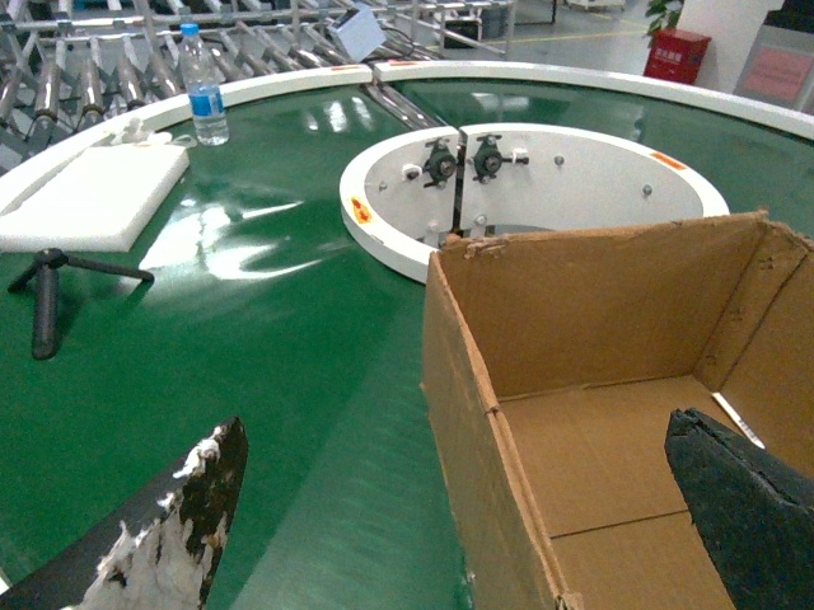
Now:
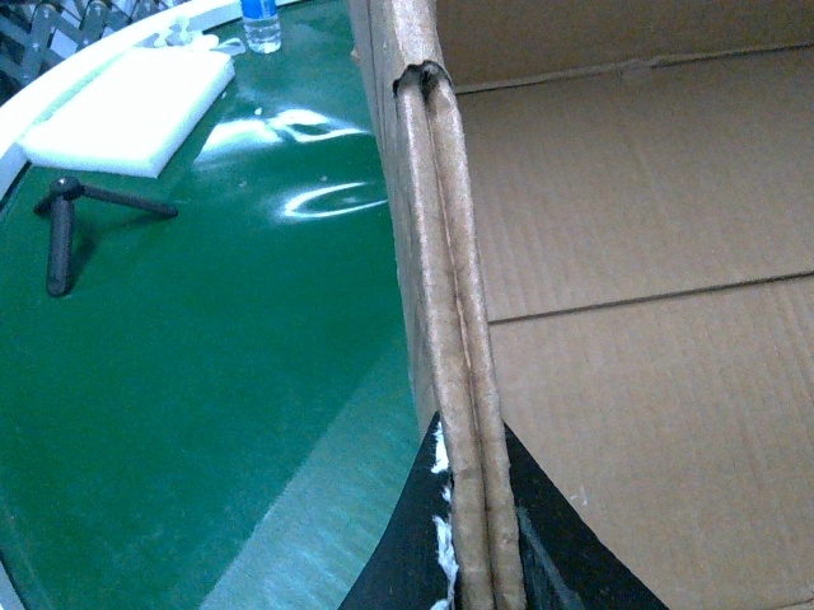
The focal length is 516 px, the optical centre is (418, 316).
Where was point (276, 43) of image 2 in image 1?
[224, 137]
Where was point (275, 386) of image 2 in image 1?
[272, 408]
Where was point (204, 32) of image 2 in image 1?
[156, 131]
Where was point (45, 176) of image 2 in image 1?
[17, 259]
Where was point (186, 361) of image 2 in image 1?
[183, 398]
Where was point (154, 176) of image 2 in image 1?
[126, 249]
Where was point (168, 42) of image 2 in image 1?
[124, 140]
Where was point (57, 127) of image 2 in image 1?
[26, 215]
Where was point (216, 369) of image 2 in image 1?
[214, 400]
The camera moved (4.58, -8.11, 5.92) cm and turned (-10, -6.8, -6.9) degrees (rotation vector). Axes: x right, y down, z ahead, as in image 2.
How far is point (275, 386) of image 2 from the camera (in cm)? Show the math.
In image 1: (272, 408)
Lens distortion: small
Without the rotation = (272, 408) rotated by (10, 6.8, 6.9) degrees = (333, 302)
Parallax in y = 302 − 386 = -84 px
Pixels from centre = 302 − 316 = -14 px
Depth = (focal length × move down − pixels from centre × move ahead) ÷ parallax = (516 × (-8.11) − (-14) × 5.92) ÷ (-84) = (-4184.76 − (-82.88)) ÷ (-84) = -4101.88 ÷ (-84) = 48.8 cm
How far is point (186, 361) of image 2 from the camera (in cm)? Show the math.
In image 1: (183, 398)
Lens distortion: small
Without the rotation = (183, 398) rotated by (10, 6.8, 6.9) degrees = (253, 282)
Parallax in y = 282 − 361 = -79 px
Pixels from centre = 282 − 316 = -34 px
Depth = (focal length × move down − pixels from centre × move ahead) ÷ parallax = (516 × (-8.11) − (-34) × 5.92) ÷ (-79) = (-4184.76 − (-201.28)) ÷ (-79) = -3983.48 ÷ (-79) = 50.4 cm
